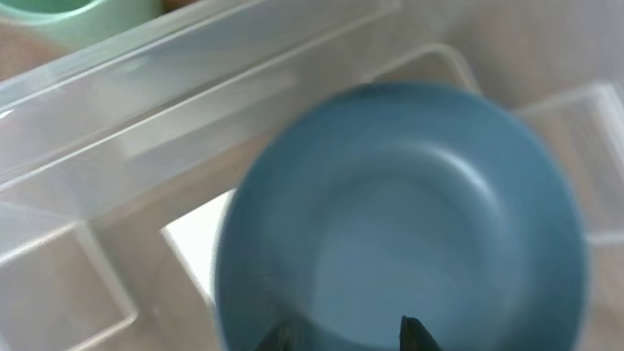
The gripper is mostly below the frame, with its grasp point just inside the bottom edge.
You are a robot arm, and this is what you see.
**Looking down the gripper's axis, how far ahead of the tips is the blue bowl at (402, 216)?
a) 0.142 m
b) 0.096 m**
a

**Tell me which way, left or right, the TCP should go for the blue bowl at (402, 216).
a) left
b) right**
b

